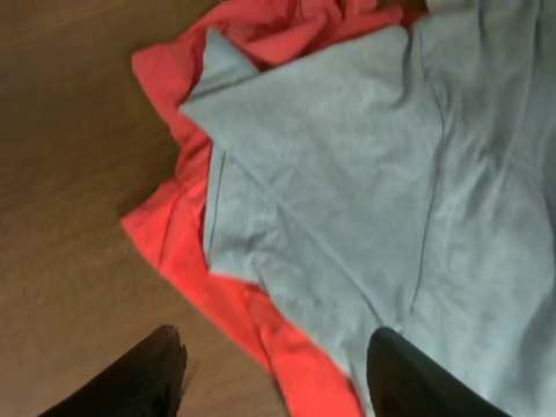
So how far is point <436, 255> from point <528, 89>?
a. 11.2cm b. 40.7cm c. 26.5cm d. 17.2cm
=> a
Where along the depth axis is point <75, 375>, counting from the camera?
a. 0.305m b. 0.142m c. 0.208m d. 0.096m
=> c
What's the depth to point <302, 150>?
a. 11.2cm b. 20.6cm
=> b
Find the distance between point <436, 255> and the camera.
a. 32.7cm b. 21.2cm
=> b
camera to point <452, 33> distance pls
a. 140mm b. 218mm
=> b
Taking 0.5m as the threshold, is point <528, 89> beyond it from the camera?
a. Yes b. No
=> b
